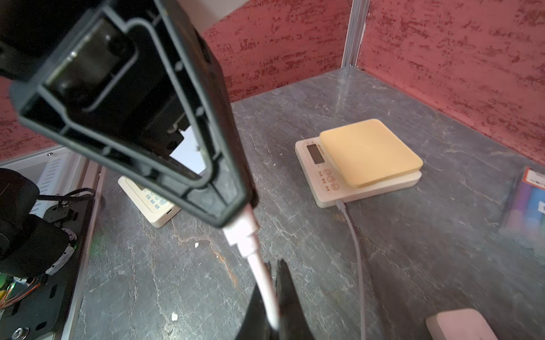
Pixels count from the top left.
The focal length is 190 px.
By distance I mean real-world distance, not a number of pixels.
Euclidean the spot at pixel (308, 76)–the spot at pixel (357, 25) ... 184 millimeters
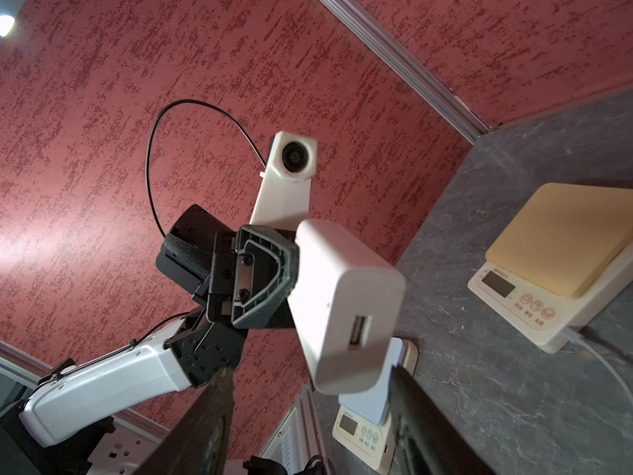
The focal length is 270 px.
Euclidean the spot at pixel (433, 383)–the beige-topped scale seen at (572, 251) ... 232 millimeters
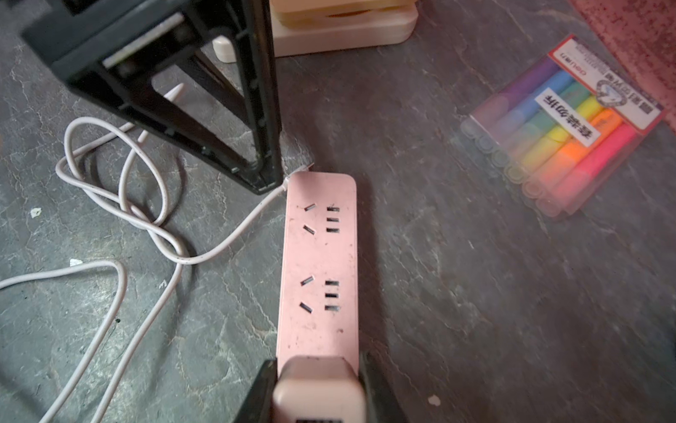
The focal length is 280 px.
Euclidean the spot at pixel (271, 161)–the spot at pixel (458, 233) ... 150 millimeters
